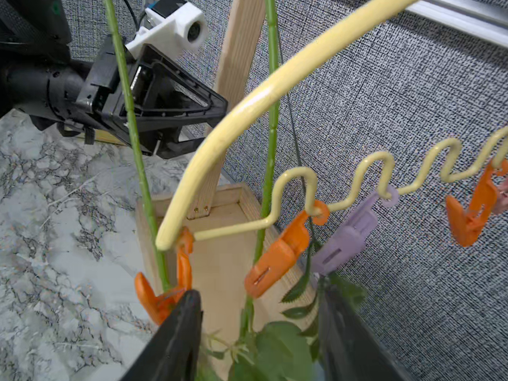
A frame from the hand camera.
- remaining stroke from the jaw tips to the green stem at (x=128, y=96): 12cm
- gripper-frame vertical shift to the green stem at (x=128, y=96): up by 4cm
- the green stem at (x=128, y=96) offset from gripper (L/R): left by 10cm
